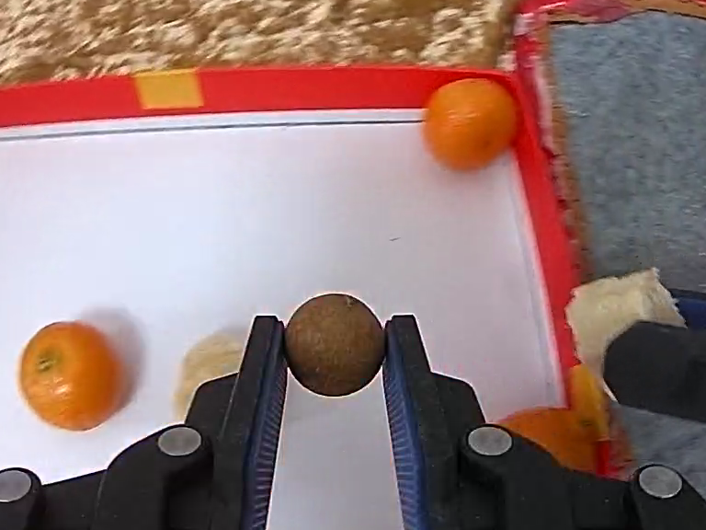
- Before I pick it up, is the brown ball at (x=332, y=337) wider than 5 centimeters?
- no
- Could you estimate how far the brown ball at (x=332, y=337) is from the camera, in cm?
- 11.0 centimeters
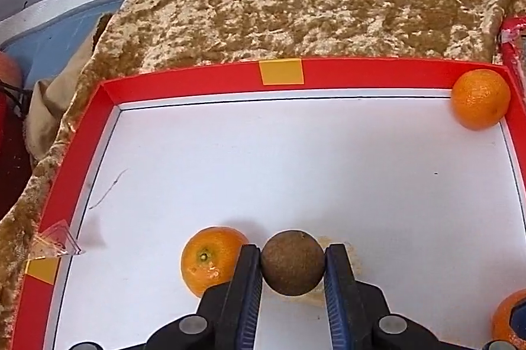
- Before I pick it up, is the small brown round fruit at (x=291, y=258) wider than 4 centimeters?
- no
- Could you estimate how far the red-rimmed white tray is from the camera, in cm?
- 19.4 centimeters
